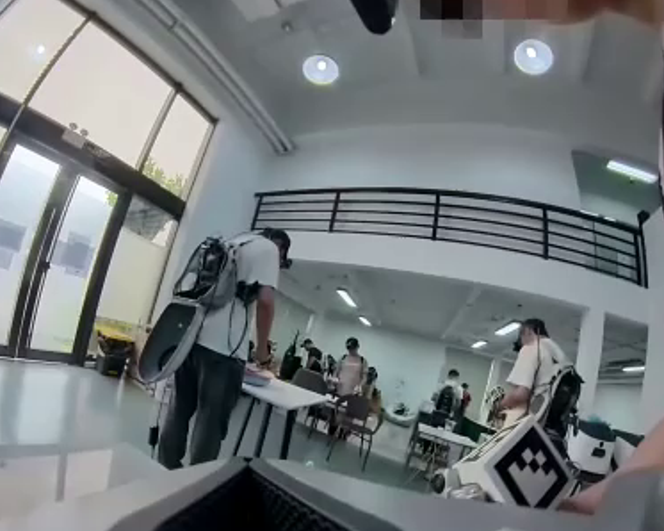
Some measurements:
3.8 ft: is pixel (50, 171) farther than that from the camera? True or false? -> True
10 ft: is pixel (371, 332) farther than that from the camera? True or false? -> True
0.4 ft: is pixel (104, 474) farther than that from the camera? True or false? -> True
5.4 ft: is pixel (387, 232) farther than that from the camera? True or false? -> True
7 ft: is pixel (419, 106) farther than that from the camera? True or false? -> True
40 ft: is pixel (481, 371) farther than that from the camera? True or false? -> False
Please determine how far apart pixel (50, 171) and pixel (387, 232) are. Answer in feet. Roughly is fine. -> About 14 ft.
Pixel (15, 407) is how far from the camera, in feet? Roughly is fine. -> Roughly 3 ft.
